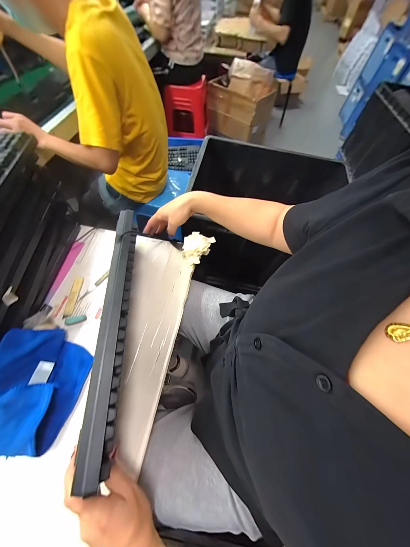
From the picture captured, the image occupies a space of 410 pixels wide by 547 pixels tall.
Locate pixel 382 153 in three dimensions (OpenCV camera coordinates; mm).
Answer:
(966, -653, 1041)

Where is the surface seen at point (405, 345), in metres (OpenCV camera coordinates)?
(0.131, 0.047, 0.125)

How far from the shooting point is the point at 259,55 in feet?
5.768

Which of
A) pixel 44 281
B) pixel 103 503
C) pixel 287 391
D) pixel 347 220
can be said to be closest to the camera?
pixel 287 391

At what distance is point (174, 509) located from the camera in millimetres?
332

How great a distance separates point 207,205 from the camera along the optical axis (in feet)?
1.430

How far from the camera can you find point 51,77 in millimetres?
816

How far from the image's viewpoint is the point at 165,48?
48.93 inches

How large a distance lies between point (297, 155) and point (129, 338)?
31.74 inches

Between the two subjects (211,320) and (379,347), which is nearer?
(379,347)

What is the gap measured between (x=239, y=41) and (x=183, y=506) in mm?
2696

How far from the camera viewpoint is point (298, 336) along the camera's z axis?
0.175 meters

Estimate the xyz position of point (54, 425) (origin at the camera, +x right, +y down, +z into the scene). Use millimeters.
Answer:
(-263, 266, 335)

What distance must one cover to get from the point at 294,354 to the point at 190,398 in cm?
66.9

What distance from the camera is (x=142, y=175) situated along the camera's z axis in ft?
2.637

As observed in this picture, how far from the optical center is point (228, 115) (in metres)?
1.737

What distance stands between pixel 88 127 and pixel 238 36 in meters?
2.045

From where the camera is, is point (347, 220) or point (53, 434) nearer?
point (347, 220)

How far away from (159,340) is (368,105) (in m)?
1.772

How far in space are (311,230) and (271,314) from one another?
0.391 ft

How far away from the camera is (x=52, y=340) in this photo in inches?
14.78

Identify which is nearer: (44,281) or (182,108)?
(44,281)

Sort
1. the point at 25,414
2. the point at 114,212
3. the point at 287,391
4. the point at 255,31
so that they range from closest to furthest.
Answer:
1. the point at 287,391
2. the point at 25,414
3. the point at 114,212
4. the point at 255,31
